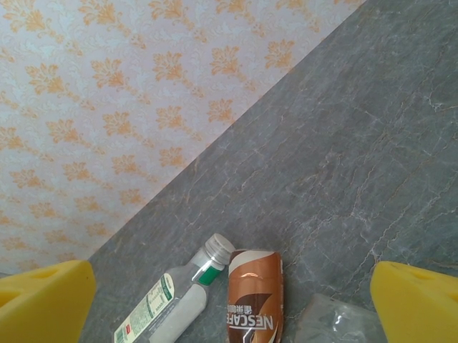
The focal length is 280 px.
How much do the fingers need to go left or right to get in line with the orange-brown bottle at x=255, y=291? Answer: 0.9 in right.
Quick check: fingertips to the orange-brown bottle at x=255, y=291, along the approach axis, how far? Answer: 4.9 in.
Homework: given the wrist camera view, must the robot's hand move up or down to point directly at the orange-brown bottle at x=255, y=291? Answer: Down.
